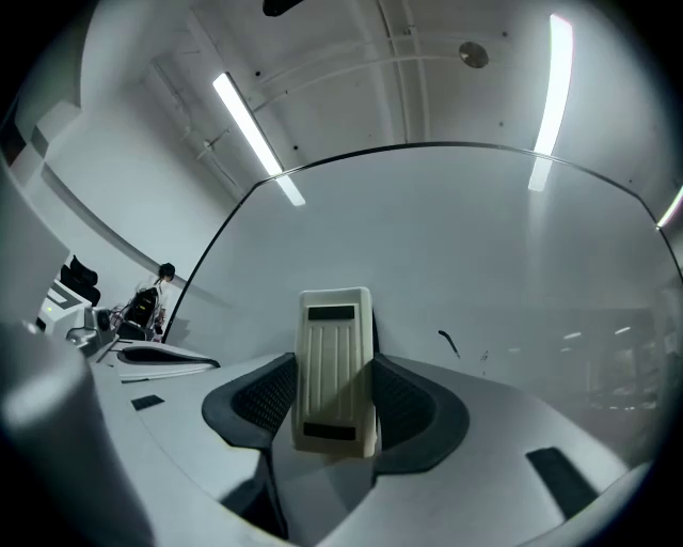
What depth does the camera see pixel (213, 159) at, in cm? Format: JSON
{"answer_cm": 172.6}
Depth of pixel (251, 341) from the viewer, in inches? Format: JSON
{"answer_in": 6.2}
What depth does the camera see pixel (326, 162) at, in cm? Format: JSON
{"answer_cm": 34.1}
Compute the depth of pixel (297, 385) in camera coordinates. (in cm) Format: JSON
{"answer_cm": 8.9}
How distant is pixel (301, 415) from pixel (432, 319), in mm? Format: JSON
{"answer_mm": 114}
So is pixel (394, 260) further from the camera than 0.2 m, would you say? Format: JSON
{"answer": false}
